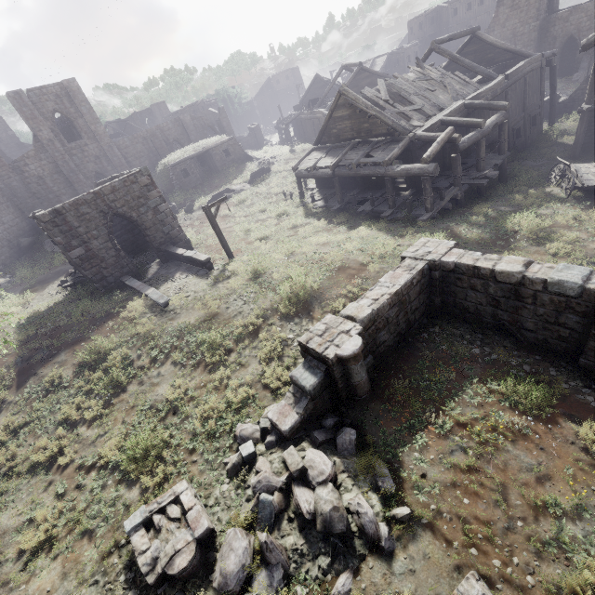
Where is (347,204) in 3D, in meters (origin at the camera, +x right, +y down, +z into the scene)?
(3.40, -6.33, 20.36)

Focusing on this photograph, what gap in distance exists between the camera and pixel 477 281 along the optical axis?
28.5ft

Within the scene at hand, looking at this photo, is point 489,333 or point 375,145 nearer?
point 489,333

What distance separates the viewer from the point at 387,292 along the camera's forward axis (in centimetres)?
866

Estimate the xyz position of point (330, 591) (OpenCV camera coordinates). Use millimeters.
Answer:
(582, 5185, 5242)

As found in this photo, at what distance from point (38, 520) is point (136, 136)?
1495 inches

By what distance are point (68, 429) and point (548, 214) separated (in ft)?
69.1

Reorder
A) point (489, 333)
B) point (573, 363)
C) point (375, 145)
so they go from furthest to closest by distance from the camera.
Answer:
point (375, 145) > point (489, 333) > point (573, 363)

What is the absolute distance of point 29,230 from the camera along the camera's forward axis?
2870 centimetres

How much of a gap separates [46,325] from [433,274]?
16.9 metres

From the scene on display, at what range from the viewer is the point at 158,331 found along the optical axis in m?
12.3

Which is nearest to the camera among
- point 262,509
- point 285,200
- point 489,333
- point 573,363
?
point 262,509

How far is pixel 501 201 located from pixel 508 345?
10486 millimetres

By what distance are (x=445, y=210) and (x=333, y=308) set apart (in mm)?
9576

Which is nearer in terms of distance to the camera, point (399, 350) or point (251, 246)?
point (399, 350)

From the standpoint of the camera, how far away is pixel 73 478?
819cm

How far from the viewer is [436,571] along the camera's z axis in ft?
17.0

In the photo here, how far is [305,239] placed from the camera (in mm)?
18125

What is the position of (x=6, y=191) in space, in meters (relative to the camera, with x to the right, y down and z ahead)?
(-26.83, -9.80, 27.39)

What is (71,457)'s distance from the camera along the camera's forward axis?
28.7ft

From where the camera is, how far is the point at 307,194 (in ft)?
83.1

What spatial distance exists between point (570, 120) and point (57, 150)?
155 ft

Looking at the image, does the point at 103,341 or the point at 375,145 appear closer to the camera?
the point at 103,341
